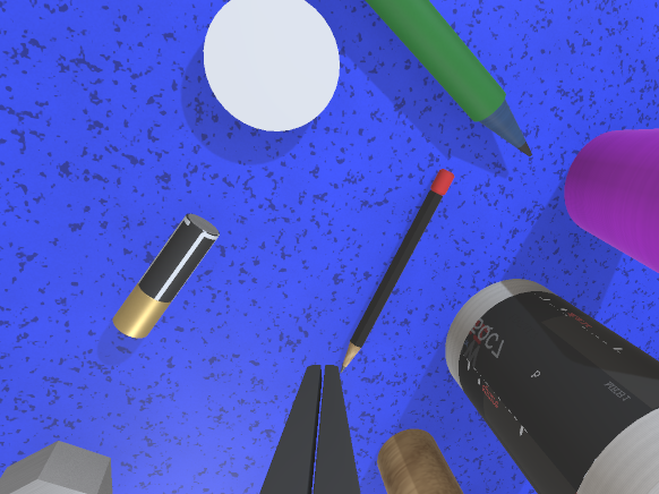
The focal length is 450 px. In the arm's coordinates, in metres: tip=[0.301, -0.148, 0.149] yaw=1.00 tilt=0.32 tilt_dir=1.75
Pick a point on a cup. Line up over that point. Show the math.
Cup: pixel (657, 202)
Spot straight below the gripper: (292, 260)
Offset right in the image: about 0.125 m
Offset up in the image: about 0.030 m
Image right, in the arm's axes = (cos(yaw), sin(yaw)) = (cos(1.00), sin(1.00)) = (0.540, 0.841)
Image up, in the arm's axes = (-sin(yaw), cos(yaw)) = (-0.841, 0.540)
Move = offset right * image right + offset up * image up = 0.125 * (0.540, 0.841) + 0.030 * (-0.841, 0.540) = (0.042, 0.121) m
Goal = tip + move = (0.301, -0.148) + (0.042, 0.121) = (0.343, -0.027) m
Length of the move = sqrt(0.042^2 + 0.121^2) = 0.128 m
Already lined up (within 0.02 m)? 0.128 >= 0.02, so no
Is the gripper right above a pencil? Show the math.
Pencil: pixel (399, 263)
Spot straight below the gripper: (292, 260)
Offset right in the image: about 0.045 m
Offset up in the image: about -0.004 m
Image right, in the arm's axes = (cos(yaw), sin(yaw)) = (cos(1.00), sin(1.00)) = (0.540, 0.841)
Image up, in the arm's axes = (-sin(yaw), cos(yaw)) = (-0.841, 0.540)
Move = offset right * image right + offset up * image up = 0.045 * (0.540, 0.841) + (-0.004) * (-0.841, 0.540) = (0.028, 0.036) m
Goal = tip + move = (0.301, -0.148) + (0.028, 0.036) = (0.329, -0.112) m
Length of the move = sqrt(0.028^2 + 0.036^2) = 0.046 m
Lined up (within 0.02 m)? 0.046 >= 0.02, so no
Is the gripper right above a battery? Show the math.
Battery: pixel (165, 277)
Spot straight below the gripper: (292, 260)
Offset right in the image: about -0.047 m
Offset up in the image: about 0.003 m
Image right, in the arm's axes = (cos(yaw), sin(yaw)) = (cos(1.00), sin(1.00)) = (0.540, 0.841)
Image up, in the arm's axes = (-sin(yaw), cos(yaw)) = (-0.841, 0.540)
Move = offset right * image right + offset up * image up = -0.047 * (0.540, 0.841) + 0.003 * (-0.841, 0.540) = (-0.028, -0.038) m
Goal = tip + move = (0.301, -0.148) + (-0.028, -0.038) = (0.273, -0.186) m
Length of the move = sqrt((-0.028)^2 + (-0.038)^2) = 0.047 m
Lined up (within 0.02 m)? 0.047 >= 0.02, so no
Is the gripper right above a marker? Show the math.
Marker: pixel (430, 41)
Spot straight below the gripper: (292, 260)
Offset right in the image: about 0.053 m
Offset up in the image: about 0.085 m
Image right, in the arm's axes = (cos(yaw), sin(yaw)) = (cos(1.00), sin(1.00)) = (0.540, 0.841)
Image up, in the arm's axes = (-sin(yaw), cos(yaw)) = (-0.841, 0.540)
Move = offset right * image right + offset up * image up = 0.053 * (0.540, 0.841) + 0.085 * (-0.841, 0.540) = (-0.043, 0.090) m
Goal = tip + move = (0.301, -0.148) + (-0.043, 0.090) = (0.258, -0.058) m
Length of the move = sqrt((-0.043)^2 + 0.090^2) = 0.100 m
Lined up (within 0.02 m)? 0.100 >= 0.02, so no
